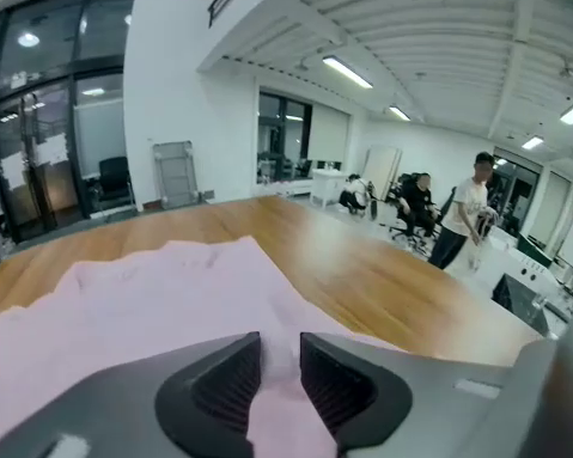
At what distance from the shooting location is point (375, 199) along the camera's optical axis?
12.161ft

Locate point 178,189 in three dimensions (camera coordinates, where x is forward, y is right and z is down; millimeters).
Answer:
(2823, -1850, -717)

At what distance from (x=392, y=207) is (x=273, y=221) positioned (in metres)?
5.69

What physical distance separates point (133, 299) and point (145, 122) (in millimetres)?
3356

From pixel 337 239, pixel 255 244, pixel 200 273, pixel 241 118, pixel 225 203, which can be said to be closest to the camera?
pixel 200 273

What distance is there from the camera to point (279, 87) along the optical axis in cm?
341.1

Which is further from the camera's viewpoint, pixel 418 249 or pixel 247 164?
pixel 247 164

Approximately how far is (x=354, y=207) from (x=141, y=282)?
161.64 inches

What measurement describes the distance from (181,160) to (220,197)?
41.68 inches

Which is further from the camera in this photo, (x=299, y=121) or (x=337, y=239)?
(x=299, y=121)

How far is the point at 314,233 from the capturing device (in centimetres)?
42.9

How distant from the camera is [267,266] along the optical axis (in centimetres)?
27.6

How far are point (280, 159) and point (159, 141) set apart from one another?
281.4 cm

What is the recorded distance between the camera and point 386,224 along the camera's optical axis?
3687mm

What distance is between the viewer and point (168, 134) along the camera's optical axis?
248.8cm

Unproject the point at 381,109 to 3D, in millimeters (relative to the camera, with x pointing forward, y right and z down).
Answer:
(4680, 2852, -3648)

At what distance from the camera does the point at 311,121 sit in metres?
4.54

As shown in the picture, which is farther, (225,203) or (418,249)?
(418,249)

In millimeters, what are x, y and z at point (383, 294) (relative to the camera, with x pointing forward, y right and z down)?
(250, 151, 99)

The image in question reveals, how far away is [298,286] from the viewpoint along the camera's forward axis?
0.26 meters

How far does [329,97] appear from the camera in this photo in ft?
14.12

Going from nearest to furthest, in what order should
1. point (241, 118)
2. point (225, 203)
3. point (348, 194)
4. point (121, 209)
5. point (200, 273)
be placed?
point (200, 273), point (225, 203), point (121, 209), point (241, 118), point (348, 194)

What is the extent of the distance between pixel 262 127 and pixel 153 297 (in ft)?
14.85
